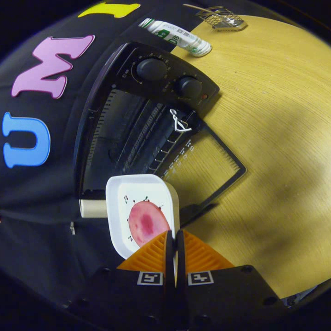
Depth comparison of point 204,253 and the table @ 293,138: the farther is the table @ 293,138.
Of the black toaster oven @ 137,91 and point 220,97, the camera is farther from point 220,97.
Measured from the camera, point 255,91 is 17.5 cm away.
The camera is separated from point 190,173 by 27.1 cm.
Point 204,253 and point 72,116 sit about 73.6 cm from each other.
